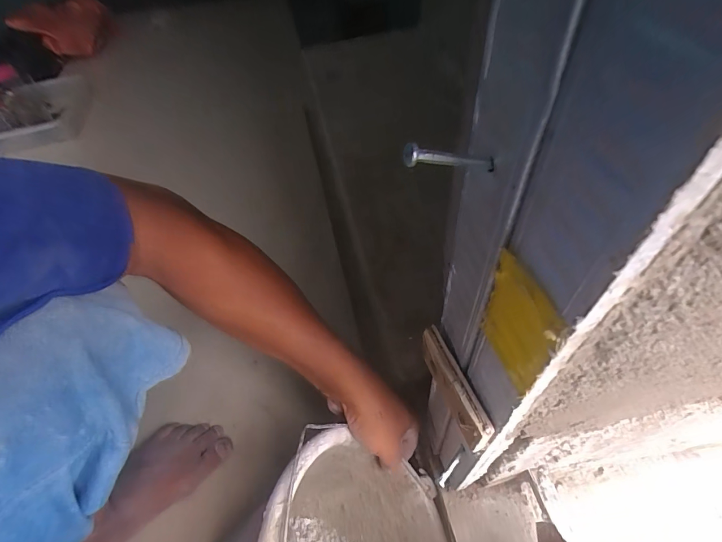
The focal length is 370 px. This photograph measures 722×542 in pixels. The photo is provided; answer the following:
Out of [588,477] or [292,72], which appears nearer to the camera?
[588,477]

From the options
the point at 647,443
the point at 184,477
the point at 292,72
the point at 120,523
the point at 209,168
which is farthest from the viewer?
the point at 209,168

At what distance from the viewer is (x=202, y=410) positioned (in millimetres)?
543

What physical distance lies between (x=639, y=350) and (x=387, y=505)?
0.370 meters

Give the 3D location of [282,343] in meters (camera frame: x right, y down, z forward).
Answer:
(-0.068, 0.063, 0.320)

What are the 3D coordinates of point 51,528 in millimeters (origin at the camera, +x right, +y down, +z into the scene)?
(-217, 179, 257)

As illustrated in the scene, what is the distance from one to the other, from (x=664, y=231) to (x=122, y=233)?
0.907ft

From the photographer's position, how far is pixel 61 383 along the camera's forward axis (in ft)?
0.711

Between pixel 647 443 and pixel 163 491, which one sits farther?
pixel 163 491

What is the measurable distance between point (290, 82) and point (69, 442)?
964 millimetres

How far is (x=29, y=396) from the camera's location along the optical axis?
0.682 ft

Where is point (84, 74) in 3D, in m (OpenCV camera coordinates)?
(-0.889, -0.629, 1.182)

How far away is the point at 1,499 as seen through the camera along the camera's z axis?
0.722 feet

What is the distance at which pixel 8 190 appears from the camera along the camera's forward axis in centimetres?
20.1

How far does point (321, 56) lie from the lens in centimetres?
82.3

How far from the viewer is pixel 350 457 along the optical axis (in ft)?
1.247

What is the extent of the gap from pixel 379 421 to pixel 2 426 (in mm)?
257

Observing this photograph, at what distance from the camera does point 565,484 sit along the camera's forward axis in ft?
1.225

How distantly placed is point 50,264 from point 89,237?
27mm

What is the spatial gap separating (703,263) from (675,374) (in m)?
0.100

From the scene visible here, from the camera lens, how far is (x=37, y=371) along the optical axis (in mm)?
206

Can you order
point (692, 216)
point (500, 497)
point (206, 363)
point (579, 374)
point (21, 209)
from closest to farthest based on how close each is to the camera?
point (692, 216) → point (579, 374) → point (21, 209) → point (500, 497) → point (206, 363)

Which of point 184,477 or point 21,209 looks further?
point 184,477
